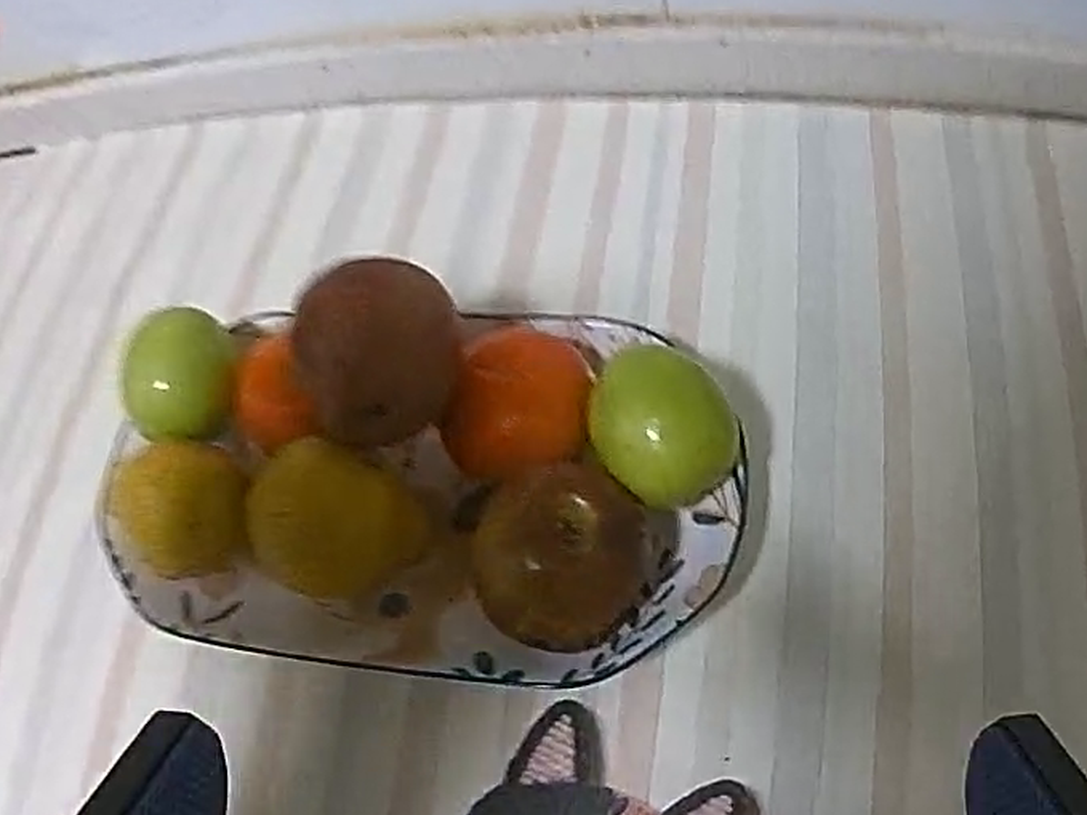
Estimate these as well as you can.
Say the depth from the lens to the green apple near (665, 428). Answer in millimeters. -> Roughly 350 mm.
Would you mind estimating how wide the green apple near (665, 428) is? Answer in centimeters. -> Maybe 4.9 cm.
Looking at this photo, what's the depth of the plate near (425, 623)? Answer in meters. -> The camera is 0.380 m from the plate near (425, 623).
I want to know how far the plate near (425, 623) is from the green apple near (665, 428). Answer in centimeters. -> Approximately 12.2 cm.
